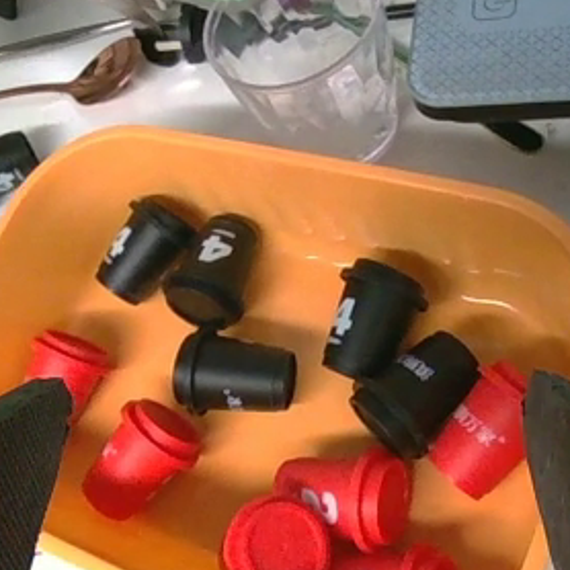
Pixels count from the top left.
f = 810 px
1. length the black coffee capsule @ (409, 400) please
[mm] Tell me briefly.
Physically, the black coffee capsule @ (409, 400) is about 46 mm in length.
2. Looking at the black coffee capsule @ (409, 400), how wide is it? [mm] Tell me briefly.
Measured across, the black coffee capsule @ (409, 400) comes to 28 mm.
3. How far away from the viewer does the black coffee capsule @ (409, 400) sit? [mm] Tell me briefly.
The black coffee capsule @ (409, 400) appears at a camera distance of 284 mm.
